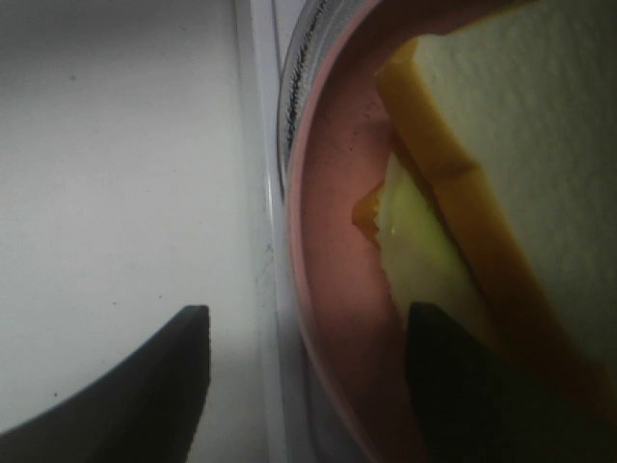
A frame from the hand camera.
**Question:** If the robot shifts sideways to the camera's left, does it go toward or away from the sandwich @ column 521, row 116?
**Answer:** Away from

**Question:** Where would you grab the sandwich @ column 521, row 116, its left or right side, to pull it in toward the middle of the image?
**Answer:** Left

